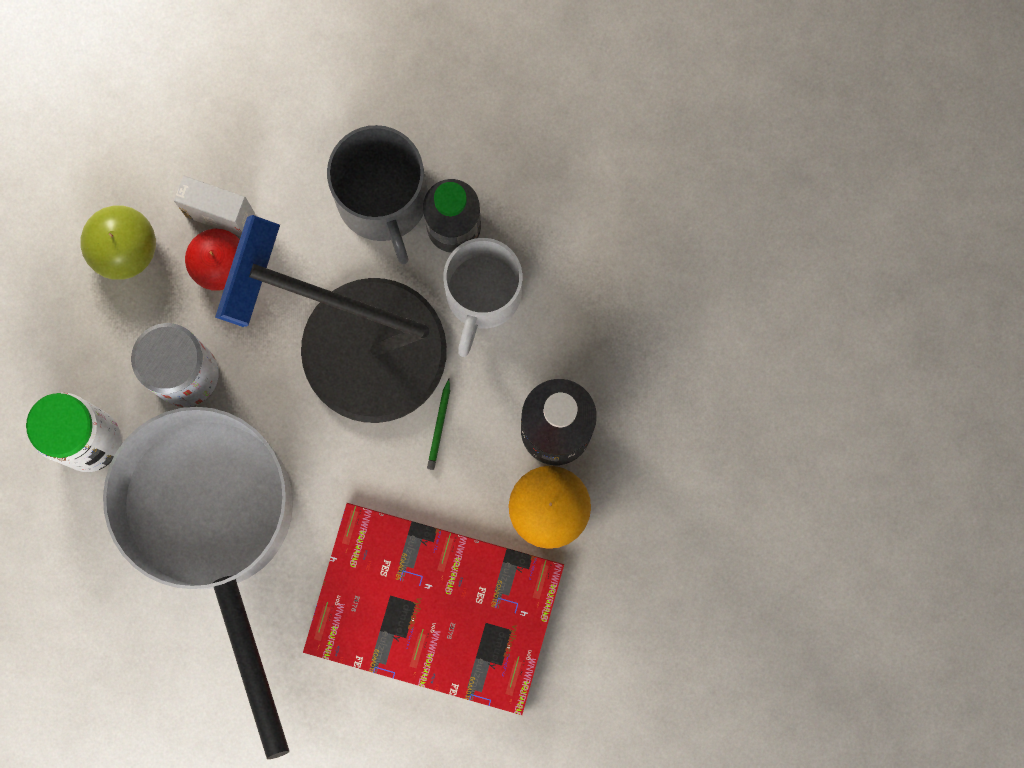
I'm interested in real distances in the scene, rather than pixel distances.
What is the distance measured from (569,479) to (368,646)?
25.1 cm

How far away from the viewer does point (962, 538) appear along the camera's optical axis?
209.4 centimetres

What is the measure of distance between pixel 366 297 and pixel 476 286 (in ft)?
0.358

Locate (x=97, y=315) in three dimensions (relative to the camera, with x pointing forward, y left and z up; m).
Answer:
(2.119, 0.408, 0.067)

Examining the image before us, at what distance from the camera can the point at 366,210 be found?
2128 millimetres

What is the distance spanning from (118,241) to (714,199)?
0.584m

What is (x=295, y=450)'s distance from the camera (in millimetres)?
2103

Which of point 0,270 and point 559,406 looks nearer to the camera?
point 559,406

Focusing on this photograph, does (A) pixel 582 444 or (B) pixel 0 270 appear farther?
(B) pixel 0 270

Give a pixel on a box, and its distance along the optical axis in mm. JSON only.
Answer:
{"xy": [213, 205], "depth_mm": 2050}

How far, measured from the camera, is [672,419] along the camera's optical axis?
6.914 feet

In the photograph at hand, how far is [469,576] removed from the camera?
2068mm

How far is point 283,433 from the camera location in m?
2.105

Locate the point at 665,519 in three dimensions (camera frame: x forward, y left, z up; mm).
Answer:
(2096, -150, -132)

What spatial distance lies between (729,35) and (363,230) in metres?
0.419

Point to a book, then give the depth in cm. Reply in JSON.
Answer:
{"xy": [434, 608], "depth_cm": 206.5}

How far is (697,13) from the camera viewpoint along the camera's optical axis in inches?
84.92

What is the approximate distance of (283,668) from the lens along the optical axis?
207.8 cm
